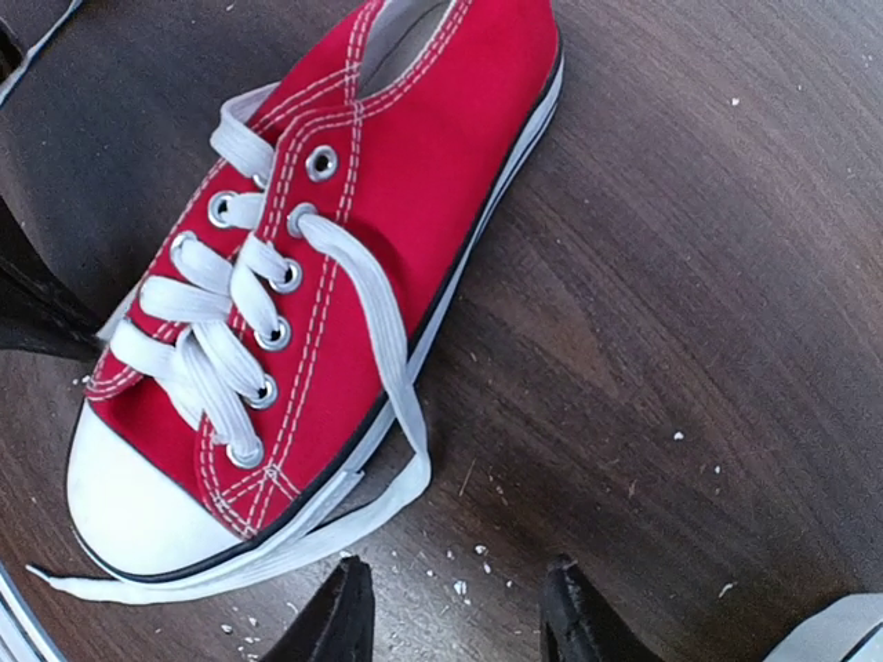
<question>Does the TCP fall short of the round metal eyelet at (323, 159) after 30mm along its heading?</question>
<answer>yes</answer>
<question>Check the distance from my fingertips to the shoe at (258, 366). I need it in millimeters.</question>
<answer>I estimate 71mm.</answer>
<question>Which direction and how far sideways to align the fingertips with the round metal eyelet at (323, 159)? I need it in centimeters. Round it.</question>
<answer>Close to 3cm left.</answer>
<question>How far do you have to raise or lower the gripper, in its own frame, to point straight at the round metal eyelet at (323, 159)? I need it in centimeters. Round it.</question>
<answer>Move 8cm up.</answer>
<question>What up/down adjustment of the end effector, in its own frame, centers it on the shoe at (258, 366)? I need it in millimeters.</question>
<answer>You'd move 32mm up.</answer>
